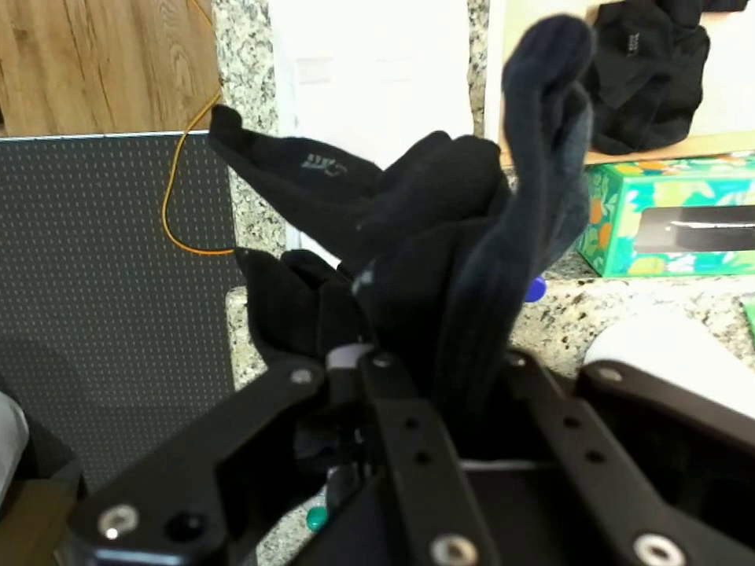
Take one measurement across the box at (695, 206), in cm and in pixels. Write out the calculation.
Physical size ≈ 13.1 cm
Endpoints: (694, 159), (697, 275)
Size in pixels = √((697 − 694)² + (275 − 159)²) = 116 px
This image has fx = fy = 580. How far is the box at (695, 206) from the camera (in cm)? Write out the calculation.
Distance = focal length × physical size ÷ size in pixels = 580 × 13.1 ÷ 116 = 65.5 cm
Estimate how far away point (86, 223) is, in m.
1.668
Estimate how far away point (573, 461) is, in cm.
8.9
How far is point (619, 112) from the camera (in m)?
0.645
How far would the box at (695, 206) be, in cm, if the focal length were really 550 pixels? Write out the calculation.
Distance = focal length × physical size ÷ size in pixels = 550 × 13.1 ÷ 116 = 62.1 cm
